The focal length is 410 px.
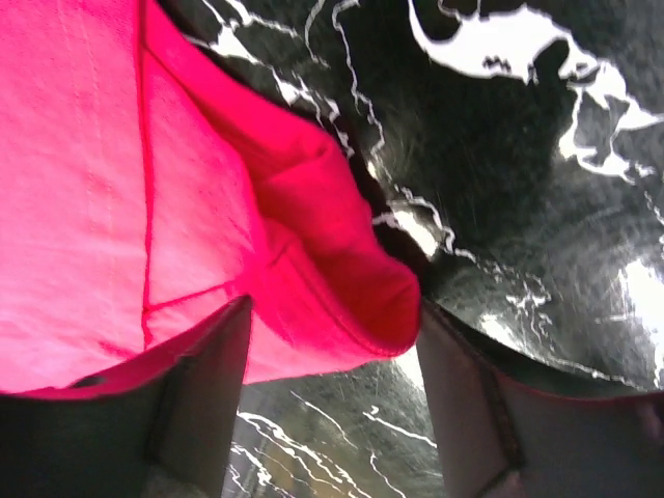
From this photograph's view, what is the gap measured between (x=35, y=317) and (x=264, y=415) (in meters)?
0.130

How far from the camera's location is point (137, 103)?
120 mm

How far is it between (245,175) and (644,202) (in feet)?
0.365

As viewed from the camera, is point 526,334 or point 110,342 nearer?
point 526,334

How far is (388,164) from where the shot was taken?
0.397 ft

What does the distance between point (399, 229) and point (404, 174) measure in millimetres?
20

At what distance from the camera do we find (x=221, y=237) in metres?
0.146

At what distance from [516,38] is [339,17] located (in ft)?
0.140

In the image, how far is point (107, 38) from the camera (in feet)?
0.364

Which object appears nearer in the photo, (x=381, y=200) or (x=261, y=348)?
(x=381, y=200)

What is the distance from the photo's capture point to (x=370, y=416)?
20.4 cm

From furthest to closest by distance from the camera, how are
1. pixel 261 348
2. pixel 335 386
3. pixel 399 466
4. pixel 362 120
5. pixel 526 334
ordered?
pixel 399 466, pixel 335 386, pixel 261 348, pixel 526 334, pixel 362 120

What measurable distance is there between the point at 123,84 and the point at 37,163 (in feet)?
0.172

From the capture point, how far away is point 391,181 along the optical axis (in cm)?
12.4

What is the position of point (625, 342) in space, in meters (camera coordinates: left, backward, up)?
(-0.097, -0.135, -0.030)

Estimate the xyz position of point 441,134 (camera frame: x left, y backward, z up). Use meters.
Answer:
(-0.029, -0.112, 0.033)

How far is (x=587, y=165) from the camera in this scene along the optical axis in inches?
4.15

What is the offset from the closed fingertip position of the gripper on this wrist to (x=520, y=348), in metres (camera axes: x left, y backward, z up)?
(-0.070, -0.001, -0.016)

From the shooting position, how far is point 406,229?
5.24 inches

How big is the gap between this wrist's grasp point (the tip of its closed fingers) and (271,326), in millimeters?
24

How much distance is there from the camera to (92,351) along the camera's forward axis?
0.214 meters

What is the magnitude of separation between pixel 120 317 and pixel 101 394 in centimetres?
14.3

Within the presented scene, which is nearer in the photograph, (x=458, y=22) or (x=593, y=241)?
(x=458, y=22)

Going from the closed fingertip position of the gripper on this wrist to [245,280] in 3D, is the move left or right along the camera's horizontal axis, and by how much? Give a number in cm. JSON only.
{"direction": "left", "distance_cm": 3.2}

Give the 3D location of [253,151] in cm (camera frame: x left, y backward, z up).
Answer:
(2.5, -12.2, 3.0)

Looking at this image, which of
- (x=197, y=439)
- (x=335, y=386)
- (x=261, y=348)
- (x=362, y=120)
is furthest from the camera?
(x=335, y=386)

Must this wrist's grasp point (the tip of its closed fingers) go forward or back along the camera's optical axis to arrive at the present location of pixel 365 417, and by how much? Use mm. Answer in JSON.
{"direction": "forward", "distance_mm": 57}
